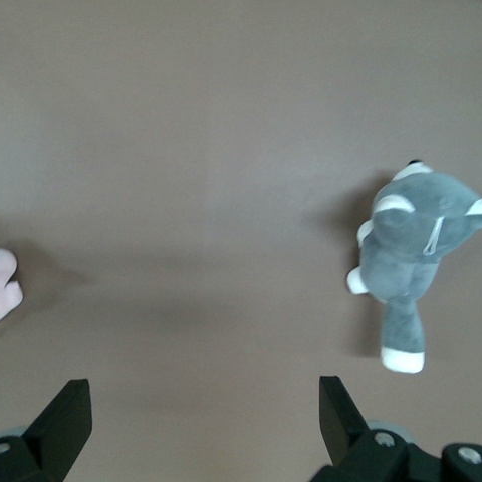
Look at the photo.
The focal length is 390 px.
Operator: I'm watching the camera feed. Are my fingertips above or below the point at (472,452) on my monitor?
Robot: The fingertips appear above the point at (472,452) in the camera image.
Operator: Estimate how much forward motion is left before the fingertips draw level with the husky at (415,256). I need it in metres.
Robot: About 0.309 metres, forward only.
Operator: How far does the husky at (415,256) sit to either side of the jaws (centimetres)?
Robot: Something like 23.8 centimetres to the right.
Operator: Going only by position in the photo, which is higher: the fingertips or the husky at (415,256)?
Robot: In the photo, the husky at (415,256) appears higher than the fingertips.
